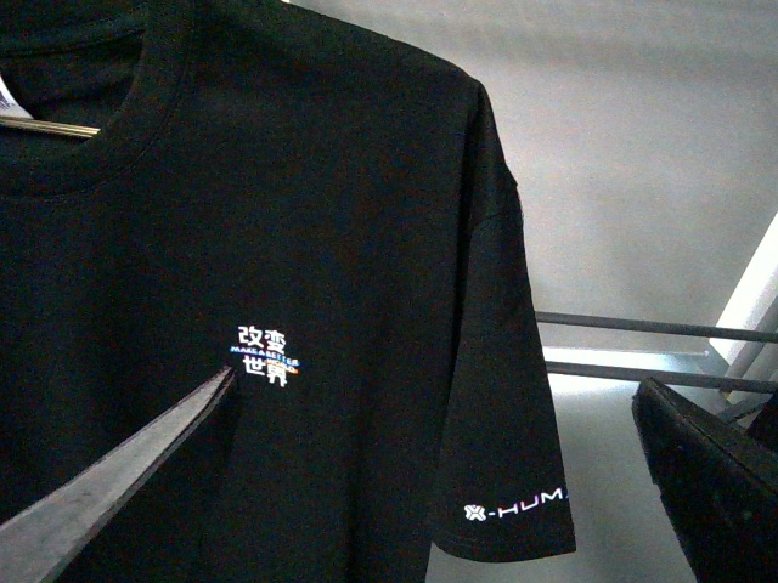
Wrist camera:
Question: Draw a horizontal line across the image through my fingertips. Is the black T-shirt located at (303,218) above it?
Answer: yes

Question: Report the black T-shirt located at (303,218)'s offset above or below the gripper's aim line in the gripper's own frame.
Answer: 24 mm down

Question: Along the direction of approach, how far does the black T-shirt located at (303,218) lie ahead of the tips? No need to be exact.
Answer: roughly 164 mm

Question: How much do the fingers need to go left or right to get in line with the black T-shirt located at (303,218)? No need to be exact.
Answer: 55 mm left

